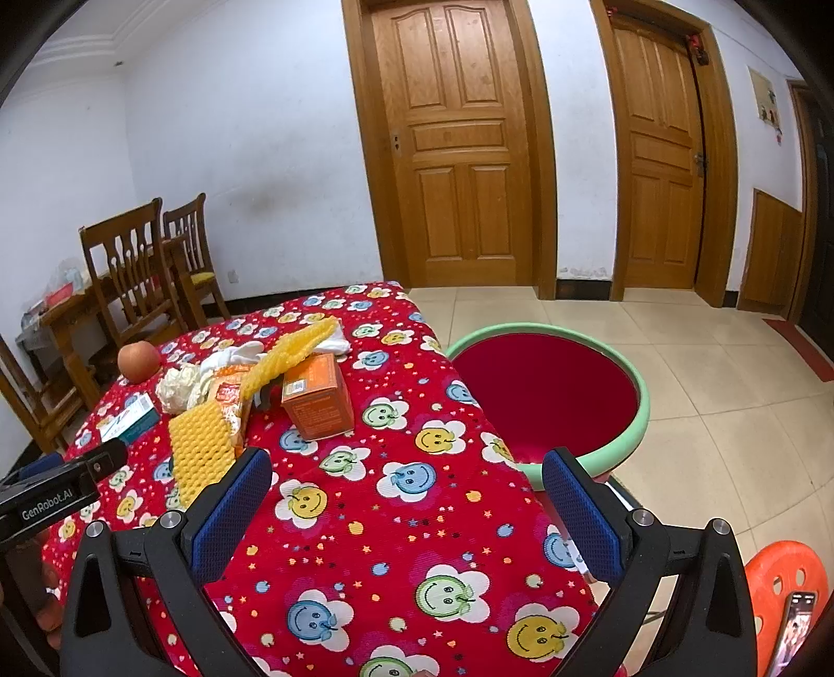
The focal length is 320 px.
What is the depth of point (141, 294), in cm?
89.8
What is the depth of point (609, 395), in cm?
33.9
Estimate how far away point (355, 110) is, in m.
1.296
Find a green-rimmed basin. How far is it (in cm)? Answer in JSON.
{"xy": [644, 412], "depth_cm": 23.4}
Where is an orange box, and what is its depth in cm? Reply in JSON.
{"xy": [318, 404], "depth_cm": 22.9}
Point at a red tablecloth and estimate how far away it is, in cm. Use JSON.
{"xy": [396, 526], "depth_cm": 17.3}
